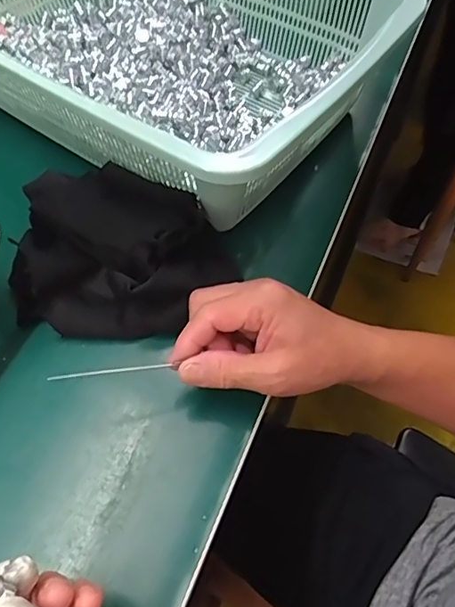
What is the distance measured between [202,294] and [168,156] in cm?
10.0

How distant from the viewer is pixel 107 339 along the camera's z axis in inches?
15.84

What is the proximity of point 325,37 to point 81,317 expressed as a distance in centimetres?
41.0

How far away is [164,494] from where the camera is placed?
0.344 meters

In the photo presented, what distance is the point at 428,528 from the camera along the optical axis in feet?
1.607

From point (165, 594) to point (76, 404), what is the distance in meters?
0.144

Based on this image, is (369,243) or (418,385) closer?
(418,385)

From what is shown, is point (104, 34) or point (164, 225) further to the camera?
point (104, 34)

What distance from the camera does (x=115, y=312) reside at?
40.4cm

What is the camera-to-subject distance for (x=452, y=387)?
360mm

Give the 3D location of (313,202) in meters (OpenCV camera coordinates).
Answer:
(0.093, -0.108, 0.545)

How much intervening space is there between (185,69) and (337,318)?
37.4cm

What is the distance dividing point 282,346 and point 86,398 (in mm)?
154

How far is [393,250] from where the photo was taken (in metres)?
1.602

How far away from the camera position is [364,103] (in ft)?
1.902

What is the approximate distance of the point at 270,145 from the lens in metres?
0.376

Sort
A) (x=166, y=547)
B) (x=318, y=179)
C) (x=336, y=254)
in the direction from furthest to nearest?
1. (x=336, y=254)
2. (x=318, y=179)
3. (x=166, y=547)

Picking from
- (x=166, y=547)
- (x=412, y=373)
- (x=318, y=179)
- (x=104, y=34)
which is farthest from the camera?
(x=104, y=34)

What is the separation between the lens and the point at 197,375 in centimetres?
34.5

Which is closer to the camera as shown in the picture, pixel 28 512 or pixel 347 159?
pixel 28 512

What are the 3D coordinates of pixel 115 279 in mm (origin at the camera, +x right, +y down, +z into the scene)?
(-89, -19, 401)

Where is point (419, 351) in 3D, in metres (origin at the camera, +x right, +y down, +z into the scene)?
(0.136, 0.034, 0.360)

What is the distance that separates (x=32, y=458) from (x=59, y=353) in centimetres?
8.1
